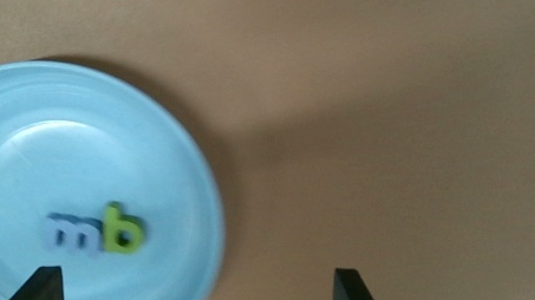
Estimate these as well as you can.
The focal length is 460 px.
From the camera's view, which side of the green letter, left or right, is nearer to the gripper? right
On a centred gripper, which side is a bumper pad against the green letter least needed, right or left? right
